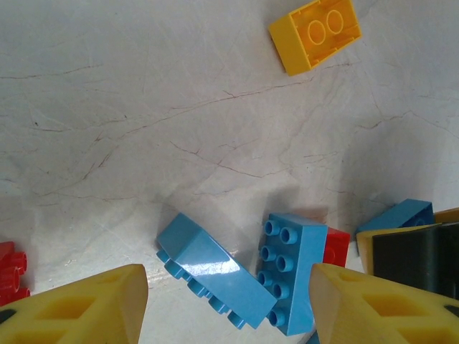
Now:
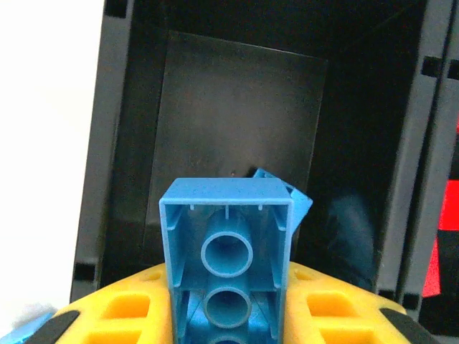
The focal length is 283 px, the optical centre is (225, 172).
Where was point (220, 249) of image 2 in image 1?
moved
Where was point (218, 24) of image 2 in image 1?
out of view
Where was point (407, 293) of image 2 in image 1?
out of view
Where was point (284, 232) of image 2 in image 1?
moved
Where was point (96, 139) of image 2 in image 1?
out of view
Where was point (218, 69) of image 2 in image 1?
out of view
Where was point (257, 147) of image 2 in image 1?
out of view
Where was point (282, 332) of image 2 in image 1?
on the gripper
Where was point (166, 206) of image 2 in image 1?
moved
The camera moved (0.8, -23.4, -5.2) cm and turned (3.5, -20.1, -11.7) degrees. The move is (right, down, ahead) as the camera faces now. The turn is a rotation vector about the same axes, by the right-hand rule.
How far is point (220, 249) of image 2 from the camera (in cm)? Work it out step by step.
Match in image 1: it moved, so can't triangulate
Depth ≈ 8.1 cm
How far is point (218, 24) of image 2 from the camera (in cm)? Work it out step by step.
Match in image 1: out of view, so can't triangulate
Depth ≈ 14.8 cm
